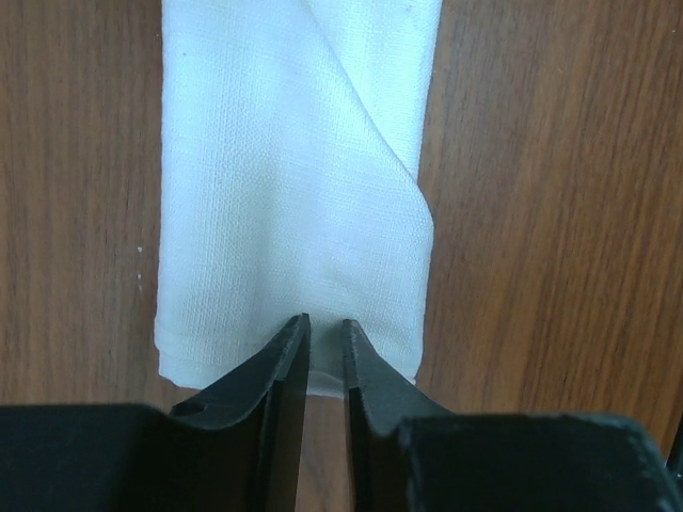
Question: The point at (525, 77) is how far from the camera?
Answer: 15.3 cm

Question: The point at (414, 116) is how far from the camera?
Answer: 14.4 cm

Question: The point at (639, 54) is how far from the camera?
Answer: 15.6 cm

